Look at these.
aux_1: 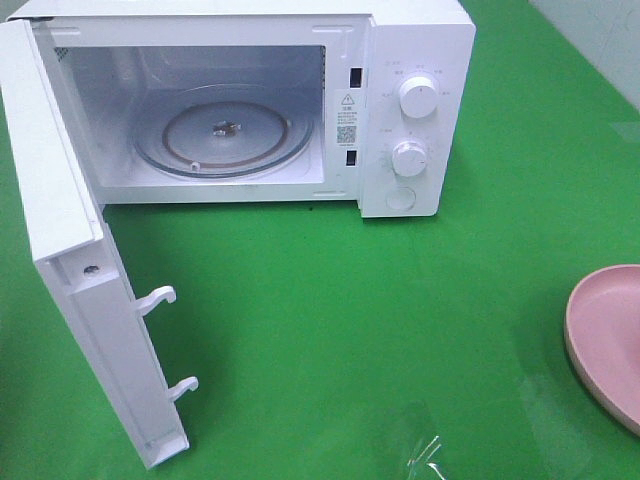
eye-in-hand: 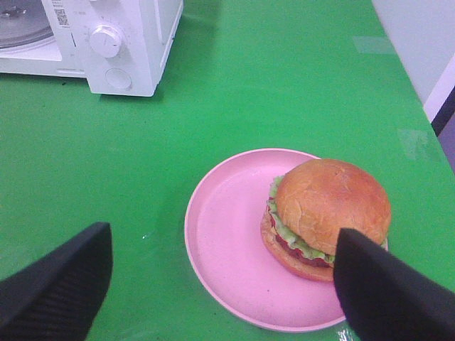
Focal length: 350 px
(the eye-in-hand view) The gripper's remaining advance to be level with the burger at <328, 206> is 17.8 cm.
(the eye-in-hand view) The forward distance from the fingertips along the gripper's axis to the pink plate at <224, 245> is 22.5 cm.
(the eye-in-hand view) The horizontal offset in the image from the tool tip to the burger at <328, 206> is 9.3 cm to the right.
